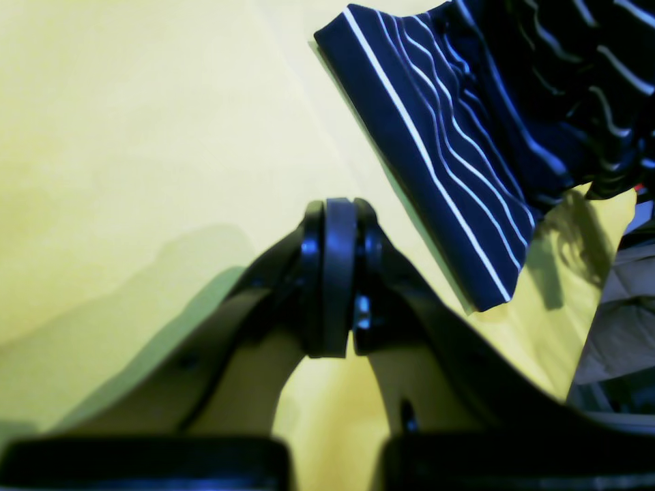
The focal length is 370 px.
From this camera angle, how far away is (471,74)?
0.29 meters

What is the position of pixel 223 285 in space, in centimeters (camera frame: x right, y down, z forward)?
(-4.2, 1.6, 15.1)

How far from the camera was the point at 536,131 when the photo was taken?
11.12 inches

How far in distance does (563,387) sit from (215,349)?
317mm

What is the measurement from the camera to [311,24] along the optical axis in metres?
0.21

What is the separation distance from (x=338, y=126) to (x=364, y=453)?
16.7 centimetres

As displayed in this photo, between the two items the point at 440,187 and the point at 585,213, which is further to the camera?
the point at 585,213

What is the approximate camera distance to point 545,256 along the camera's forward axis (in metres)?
0.33

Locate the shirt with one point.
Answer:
(469,137)

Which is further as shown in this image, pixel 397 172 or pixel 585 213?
pixel 585 213

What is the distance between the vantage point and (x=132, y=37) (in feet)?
0.51

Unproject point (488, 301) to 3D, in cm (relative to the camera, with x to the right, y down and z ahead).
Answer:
(10.3, 3.6, 23.5)

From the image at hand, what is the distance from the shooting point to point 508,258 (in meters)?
0.25

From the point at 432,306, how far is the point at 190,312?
0.10m

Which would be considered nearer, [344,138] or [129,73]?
[129,73]

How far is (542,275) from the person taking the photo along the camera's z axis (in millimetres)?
318

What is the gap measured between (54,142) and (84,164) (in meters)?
0.01

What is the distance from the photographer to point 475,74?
0.29m
